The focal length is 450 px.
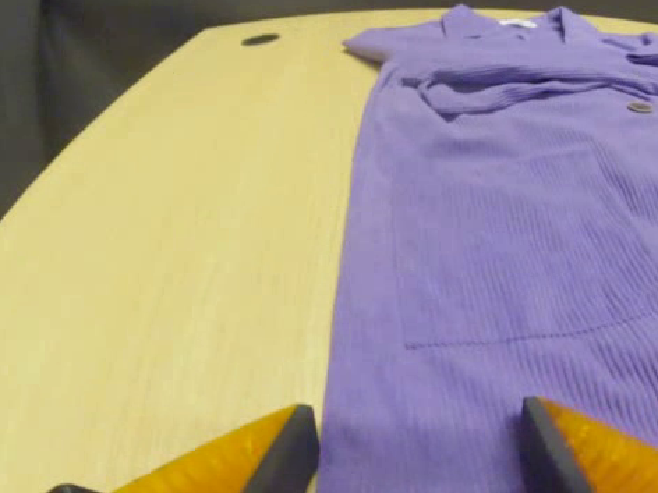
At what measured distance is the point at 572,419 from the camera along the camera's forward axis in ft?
0.392

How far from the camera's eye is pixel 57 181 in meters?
0.381

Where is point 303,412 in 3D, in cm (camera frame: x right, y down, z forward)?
(-1.1, 6.6, 14.7)

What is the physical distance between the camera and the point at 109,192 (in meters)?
0.345

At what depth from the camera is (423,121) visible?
0.323m

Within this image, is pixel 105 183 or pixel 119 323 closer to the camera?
pixel 119 323

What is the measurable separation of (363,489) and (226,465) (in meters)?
0.063

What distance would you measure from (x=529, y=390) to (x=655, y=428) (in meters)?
0.059

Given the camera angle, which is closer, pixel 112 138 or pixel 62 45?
pixel 112 138

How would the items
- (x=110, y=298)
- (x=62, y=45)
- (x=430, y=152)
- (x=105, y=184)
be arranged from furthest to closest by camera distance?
1. (x=62, y=45)
2. (x=105, y=184)
3. (x=430, y=152)
4. (x=110, y=298)

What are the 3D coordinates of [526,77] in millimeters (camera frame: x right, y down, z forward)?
(173, -176, 348)

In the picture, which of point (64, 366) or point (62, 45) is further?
point (62, 45)

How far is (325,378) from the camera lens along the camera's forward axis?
7.50 inches

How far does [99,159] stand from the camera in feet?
1.302

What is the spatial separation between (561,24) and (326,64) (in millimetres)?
369

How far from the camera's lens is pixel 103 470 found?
0.544 ft

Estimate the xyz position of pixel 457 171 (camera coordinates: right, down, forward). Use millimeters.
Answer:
(84, -56, 281)

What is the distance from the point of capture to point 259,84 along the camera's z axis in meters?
0.473

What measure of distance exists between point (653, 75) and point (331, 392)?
440 mm

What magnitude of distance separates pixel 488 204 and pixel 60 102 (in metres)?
1.102

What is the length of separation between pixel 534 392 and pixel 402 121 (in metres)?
0.248

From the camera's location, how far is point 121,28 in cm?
79.8

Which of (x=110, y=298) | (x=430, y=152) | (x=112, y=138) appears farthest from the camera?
(x=112, y=138)
